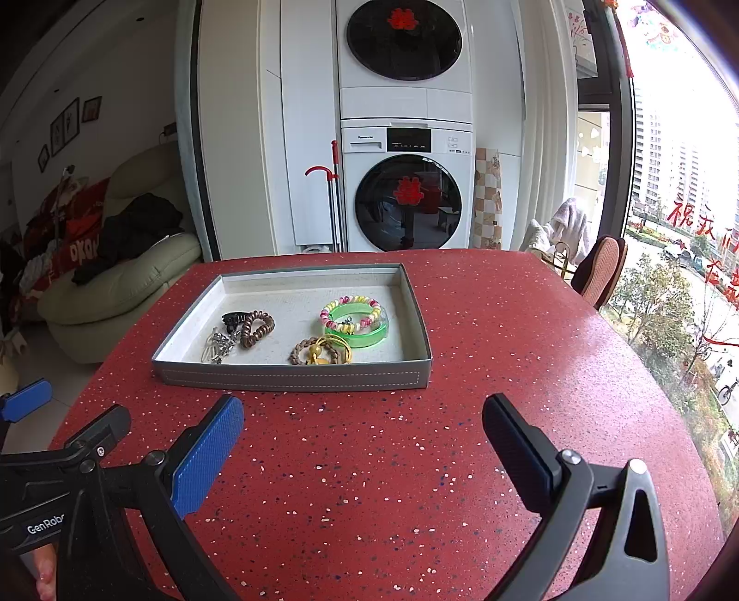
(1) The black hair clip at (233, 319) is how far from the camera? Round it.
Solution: I'd say 33 cm.
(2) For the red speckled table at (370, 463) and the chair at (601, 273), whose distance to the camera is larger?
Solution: The farther one is the chair.
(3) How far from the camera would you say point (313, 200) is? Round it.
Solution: 126 cm or so.
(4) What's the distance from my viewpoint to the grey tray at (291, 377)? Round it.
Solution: It's 25 cm away.
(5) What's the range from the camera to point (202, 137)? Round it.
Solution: 81 cm.
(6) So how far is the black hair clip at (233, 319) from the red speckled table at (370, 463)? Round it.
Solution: Looks like 24 cm.
